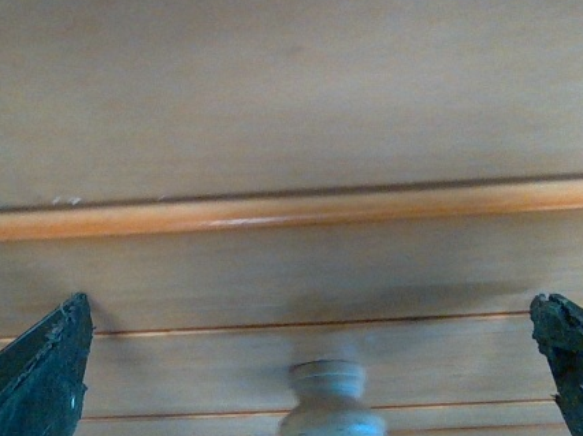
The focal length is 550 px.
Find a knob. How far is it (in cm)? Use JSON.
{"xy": [330, 425], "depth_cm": 13.0}
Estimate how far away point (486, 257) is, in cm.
8.9
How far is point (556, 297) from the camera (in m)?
0.09
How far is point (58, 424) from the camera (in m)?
0.09
